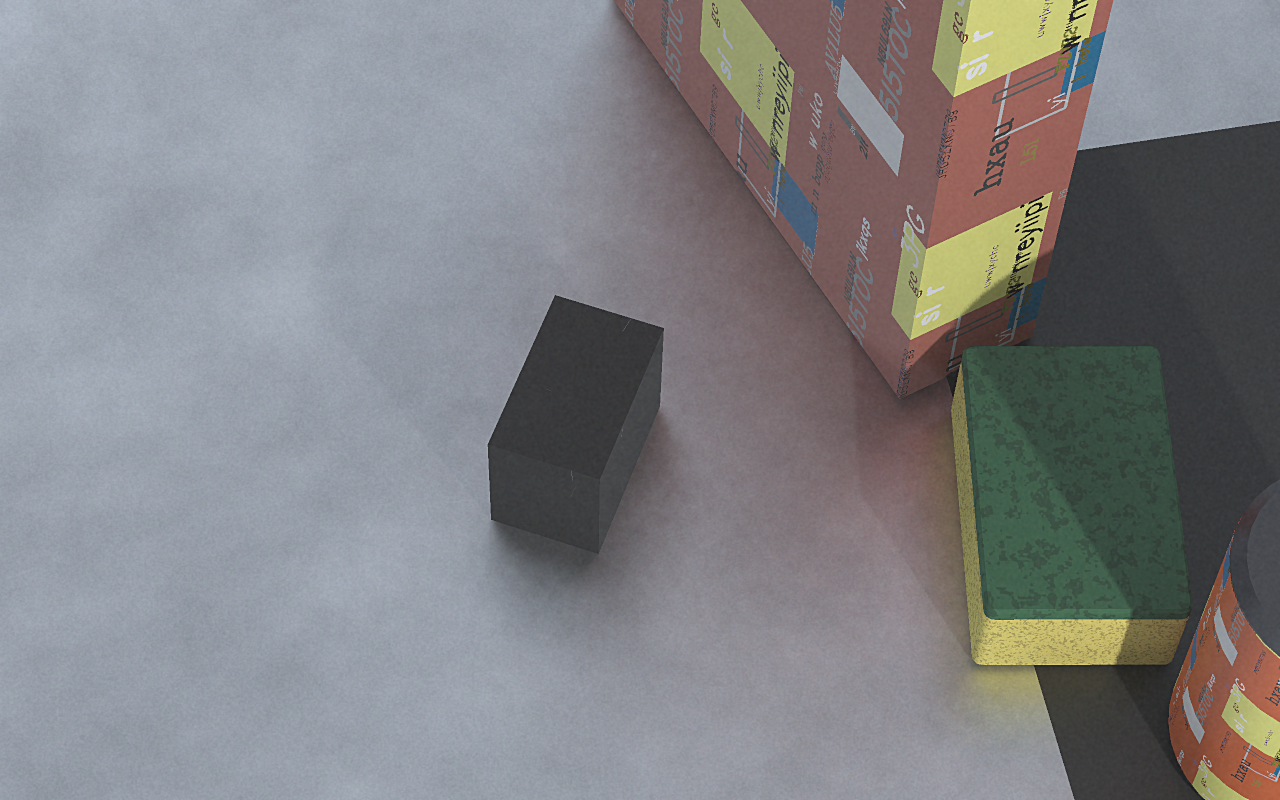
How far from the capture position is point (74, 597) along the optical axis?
936 mm

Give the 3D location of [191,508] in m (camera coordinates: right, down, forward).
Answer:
(-0.148, 0.036, 0.954)

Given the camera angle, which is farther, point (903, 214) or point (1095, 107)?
point (1095, 107)

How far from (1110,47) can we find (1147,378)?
0.17 meters

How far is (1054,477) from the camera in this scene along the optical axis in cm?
92.3

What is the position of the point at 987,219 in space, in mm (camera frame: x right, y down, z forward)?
(110, -57, 914)

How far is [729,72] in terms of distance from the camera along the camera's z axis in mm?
999

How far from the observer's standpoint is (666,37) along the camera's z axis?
1041mm

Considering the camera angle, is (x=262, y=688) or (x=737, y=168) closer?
(x=262, y=688)

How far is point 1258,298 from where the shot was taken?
1.01m

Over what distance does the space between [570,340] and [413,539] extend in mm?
84

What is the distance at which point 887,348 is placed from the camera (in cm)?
97.3

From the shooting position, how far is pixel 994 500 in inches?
36.15

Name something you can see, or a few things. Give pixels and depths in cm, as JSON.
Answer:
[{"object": "sponge", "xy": [1069, 506], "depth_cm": 91.8}]

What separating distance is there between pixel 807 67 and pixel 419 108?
0.574 ft

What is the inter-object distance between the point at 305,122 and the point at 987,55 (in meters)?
0.30

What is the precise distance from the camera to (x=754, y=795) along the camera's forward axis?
903 millimetres
